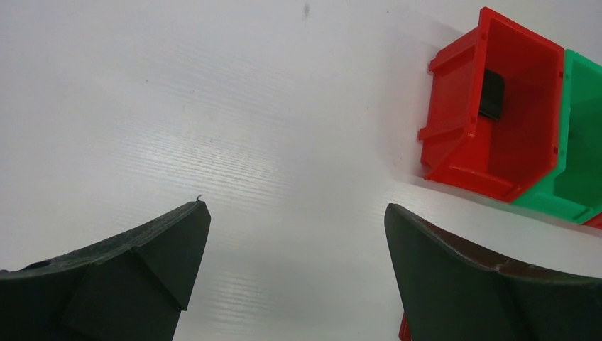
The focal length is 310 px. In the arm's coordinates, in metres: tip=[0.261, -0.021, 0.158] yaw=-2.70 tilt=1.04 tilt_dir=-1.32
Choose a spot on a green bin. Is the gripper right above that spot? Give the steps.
Green bin: at (573, 195)
Going straight down, the gripper lands at: (253, 209)
Offset right in the picture ≈ 0.410 m
Offset up in the picture ≈ 0.022 m
Picture right, in the arm's axes = (cos(yaw), sin(yaw)) = (cos(-2.70), sin(-2.70)) = (-0.904, -0.427)
Picture up, in the arm's axes = (-sin(yaw), cos(yaw)) = (0.427, -0.904)
Move = offset right * picture right + offset up * picture up = 0.410 * (-0.904, -0.427) + 0.022 * (0.427, -0.904) = (-0.361, -0.195) m
Goal = tip + move = (0.261, -0.021) + (-0.361, -0.195) = (-0.100, -0.216) m
Distance to move = sqrt((-0.361)^2 + (-0.195)^2) = 0.410 m
Lined up (within 0.02 m)? 0.410 >= 0.02, so no
